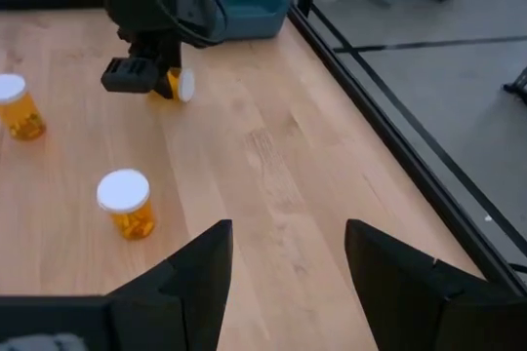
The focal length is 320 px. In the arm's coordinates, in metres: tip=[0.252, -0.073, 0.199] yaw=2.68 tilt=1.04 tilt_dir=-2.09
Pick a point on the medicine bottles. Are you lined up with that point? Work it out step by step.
Medicine bottles: pixel (125, 204)
Spot straight below the gripper: (244, 349)
Error right in the picture ≈ -0.112 m
Error up in the picture ≈ 0.098 m
Picture right, in the arm's axes = (cos(yaw), sin(yaw)) = (cos(2.68), sin(2.68)) = (-0.895, 0.445)
Picture up, in the arm's axes = (-sin(yaw), cos(yaw)) = (-0.445, -0.895)
Move = error right * picture right + error up * picture up = -0.112 * (-0.895, 0.445) + 0.098 * (-0.445, -0.895) = (0.057, -0.138) m
Goal = tip + move = (0.252, -0.073) + (0.057, -0.138) = (0.309, -0.211) m
Distance to move = sqrt(0.057^2 + (-0.138)^2) = 0.149 m
Lined up (within 0.02 m)? 0.149 >= 0.02, so no
